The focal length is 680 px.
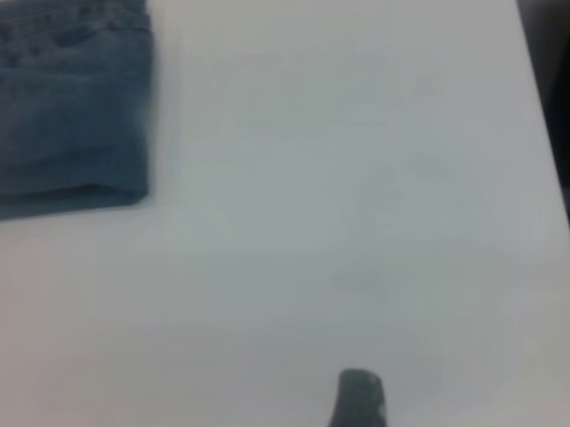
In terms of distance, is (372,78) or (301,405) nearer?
(301,405)

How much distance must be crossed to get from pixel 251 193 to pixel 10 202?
6.68 inches

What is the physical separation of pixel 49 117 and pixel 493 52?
0.366 m

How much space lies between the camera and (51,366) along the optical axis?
438 millimetres

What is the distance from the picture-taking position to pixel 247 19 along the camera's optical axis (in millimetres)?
620

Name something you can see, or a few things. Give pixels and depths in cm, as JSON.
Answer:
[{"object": "pants", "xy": [48, 100], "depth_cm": 52.5}]

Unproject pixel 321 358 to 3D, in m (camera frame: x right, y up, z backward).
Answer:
(0.024, -0.094, -0.434)

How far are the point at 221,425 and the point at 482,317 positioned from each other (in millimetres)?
184

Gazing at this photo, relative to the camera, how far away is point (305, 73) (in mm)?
580

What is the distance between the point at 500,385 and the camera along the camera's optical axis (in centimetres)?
42.2

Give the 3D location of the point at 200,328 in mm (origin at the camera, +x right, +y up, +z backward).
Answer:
(-56, -76, -449)

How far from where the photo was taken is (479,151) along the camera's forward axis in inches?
20.71

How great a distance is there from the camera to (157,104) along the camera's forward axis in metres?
0.565

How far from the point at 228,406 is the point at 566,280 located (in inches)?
9.56

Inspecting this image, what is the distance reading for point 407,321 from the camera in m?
0.447

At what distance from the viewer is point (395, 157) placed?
0.525 meters
